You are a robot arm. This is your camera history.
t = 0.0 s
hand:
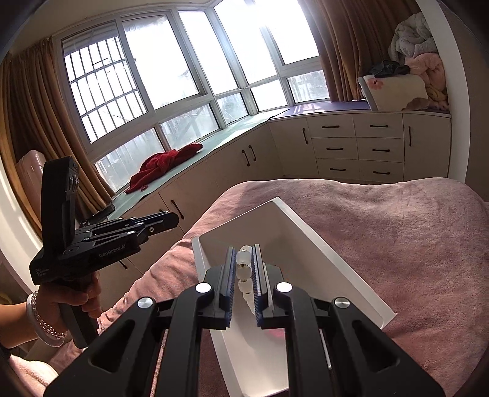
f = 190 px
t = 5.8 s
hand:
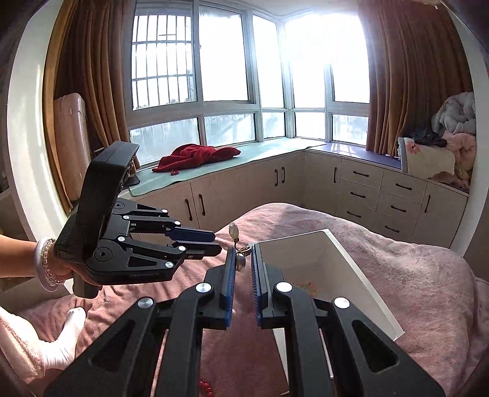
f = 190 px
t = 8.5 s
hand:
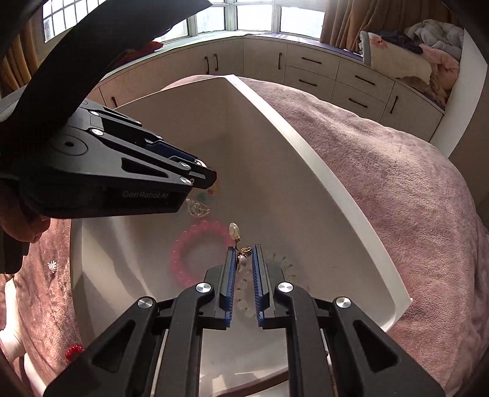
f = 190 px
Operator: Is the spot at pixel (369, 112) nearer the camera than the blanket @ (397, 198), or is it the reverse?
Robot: The blanket @ (397, 198)
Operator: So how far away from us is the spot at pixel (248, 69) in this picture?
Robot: 1170 mm
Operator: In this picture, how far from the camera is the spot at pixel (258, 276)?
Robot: 88 mm
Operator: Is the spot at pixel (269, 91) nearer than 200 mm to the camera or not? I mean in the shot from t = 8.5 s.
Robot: No
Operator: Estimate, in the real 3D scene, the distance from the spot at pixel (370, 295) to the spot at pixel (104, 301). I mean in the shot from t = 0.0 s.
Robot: 1140 mm
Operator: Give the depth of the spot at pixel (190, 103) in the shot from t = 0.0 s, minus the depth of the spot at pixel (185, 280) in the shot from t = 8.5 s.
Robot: 1424 mm
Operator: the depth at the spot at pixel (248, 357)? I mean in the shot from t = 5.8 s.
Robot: 243 mm
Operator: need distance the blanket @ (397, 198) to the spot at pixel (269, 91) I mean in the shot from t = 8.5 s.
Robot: 292 mm
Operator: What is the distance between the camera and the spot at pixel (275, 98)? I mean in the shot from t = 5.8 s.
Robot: 2003 mm
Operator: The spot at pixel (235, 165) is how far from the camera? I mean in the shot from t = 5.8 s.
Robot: 1131 mm
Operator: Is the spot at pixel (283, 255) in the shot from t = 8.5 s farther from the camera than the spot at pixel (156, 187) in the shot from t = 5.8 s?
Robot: No
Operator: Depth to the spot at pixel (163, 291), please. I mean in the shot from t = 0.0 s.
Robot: 387 mm
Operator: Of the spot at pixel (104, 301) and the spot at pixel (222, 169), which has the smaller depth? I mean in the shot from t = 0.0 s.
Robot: The spot at pixel (104, 301)
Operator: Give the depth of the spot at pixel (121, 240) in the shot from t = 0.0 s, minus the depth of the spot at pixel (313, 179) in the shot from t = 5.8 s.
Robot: -1432 mm
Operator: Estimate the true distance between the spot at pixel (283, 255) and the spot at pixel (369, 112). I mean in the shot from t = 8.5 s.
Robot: 1203 mm
